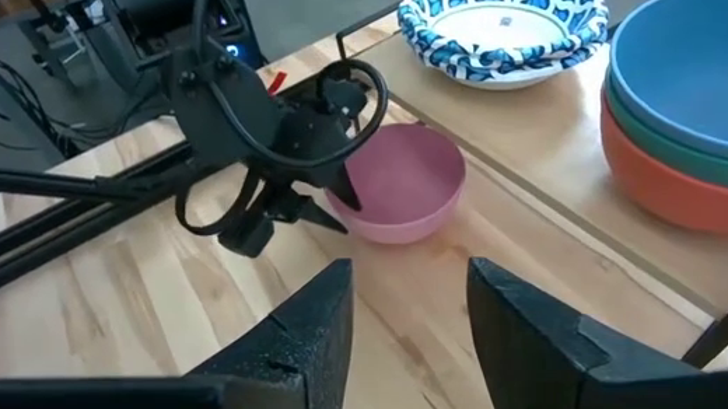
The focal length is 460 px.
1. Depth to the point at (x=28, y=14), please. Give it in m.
1.261 metres.
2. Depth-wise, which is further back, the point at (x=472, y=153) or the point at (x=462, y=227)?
The point at (x=462, y=227).
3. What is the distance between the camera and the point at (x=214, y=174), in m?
0.625 metres.
